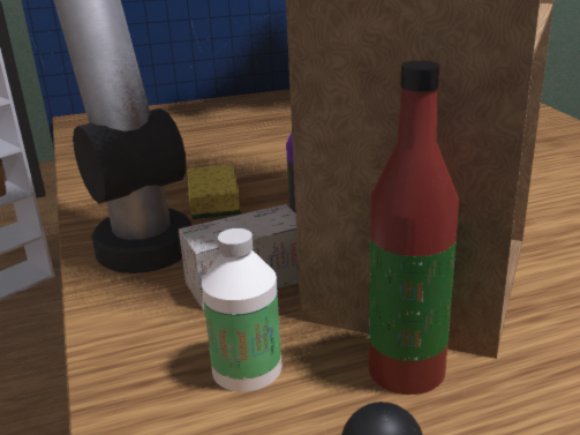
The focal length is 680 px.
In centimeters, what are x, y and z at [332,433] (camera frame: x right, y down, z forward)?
(3.7, 18.9, 59.4)

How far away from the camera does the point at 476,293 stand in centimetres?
64.8

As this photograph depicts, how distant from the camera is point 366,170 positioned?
25.11 inches

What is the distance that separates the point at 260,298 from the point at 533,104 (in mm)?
417

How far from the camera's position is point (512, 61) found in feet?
1.783

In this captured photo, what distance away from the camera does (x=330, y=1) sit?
582 mm

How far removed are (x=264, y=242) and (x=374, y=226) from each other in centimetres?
21.8

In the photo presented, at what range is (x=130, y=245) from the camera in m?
0.848

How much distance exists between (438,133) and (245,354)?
0.266 metres

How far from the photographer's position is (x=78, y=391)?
2.178 ft

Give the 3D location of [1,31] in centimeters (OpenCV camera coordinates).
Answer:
(-108.2, -69.8, 267.0)

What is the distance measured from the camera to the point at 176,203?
1.032 m

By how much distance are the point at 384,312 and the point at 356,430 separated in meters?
0.122

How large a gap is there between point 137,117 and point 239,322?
320 millimetres

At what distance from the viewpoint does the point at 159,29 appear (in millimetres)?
1417

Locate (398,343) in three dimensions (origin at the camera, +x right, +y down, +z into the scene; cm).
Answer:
(9.8, 11.3, 60.9)

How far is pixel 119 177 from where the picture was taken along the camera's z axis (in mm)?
799
